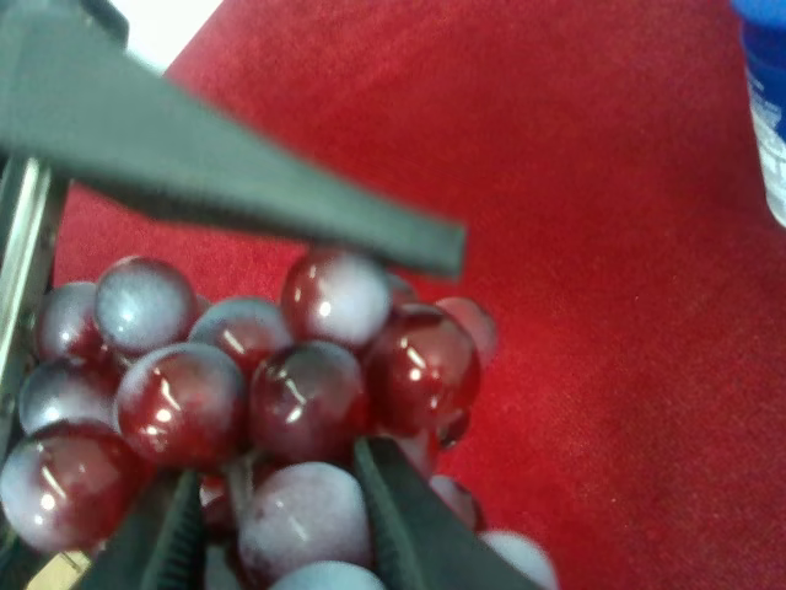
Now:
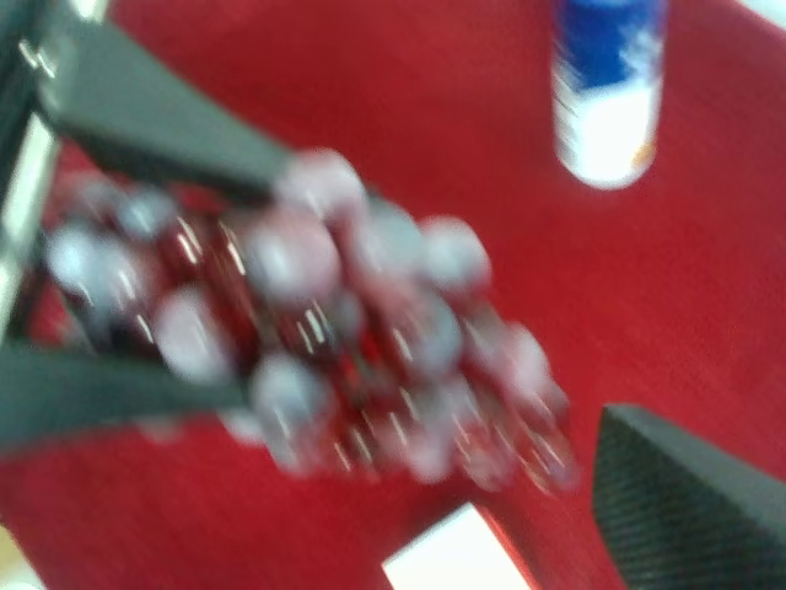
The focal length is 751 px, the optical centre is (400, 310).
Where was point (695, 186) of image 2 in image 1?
out of view
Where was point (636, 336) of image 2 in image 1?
out of view
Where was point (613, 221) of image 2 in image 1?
out of view
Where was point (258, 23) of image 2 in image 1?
[417, 89]
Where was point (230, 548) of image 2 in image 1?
out of view
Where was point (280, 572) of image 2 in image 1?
out of view
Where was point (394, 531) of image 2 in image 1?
out of view
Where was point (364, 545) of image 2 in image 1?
out of view
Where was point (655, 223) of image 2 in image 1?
out of view
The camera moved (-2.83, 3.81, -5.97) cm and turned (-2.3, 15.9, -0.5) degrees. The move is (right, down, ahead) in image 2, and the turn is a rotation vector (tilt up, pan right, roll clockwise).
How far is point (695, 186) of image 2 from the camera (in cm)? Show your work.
In image 1: out of view, so can't triangulate
Depth by eye: about 46.0 cm
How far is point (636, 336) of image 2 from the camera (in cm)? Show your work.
In image 1: out of view, so can't triangulate
Depth by eye: about 44.1 cm
